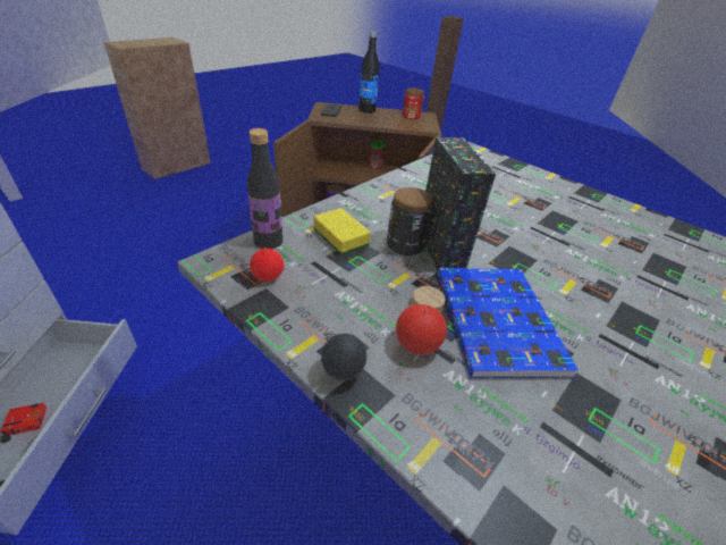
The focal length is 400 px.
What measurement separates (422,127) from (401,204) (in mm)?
999

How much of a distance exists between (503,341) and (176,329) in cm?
145.8

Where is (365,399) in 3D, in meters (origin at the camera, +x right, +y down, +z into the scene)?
(0.004, 0.179, 0.561)

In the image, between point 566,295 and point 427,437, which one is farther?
point 566,295

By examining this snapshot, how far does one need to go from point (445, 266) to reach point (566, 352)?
0.862 ft

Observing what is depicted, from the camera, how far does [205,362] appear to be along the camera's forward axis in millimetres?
1563

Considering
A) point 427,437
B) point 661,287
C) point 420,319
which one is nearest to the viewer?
point 427,437

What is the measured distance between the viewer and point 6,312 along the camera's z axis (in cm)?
110.5

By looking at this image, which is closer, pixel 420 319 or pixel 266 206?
pixel 420 319

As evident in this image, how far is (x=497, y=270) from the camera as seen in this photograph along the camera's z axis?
78.3cm

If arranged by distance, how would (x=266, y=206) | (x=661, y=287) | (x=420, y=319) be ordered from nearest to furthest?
(x=420, y=319)
(x=266, y=206)
(x=661, y=287)

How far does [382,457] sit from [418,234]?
43.3 centimetres

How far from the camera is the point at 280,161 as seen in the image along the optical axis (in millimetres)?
1464

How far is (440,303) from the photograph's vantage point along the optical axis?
2.268ft

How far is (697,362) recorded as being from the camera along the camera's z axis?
66.1cm

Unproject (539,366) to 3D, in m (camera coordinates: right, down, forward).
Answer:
(0.270, 0.143, 0.607)

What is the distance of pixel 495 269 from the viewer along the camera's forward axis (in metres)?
0.786

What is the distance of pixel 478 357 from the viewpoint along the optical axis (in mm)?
611

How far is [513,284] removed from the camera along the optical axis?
2.475ft

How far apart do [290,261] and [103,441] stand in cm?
104.2

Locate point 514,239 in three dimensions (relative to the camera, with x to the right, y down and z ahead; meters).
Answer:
(0.348, -0.077, 0.911)

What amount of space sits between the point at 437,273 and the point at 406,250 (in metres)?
0.078

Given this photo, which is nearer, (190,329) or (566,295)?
(566,295)
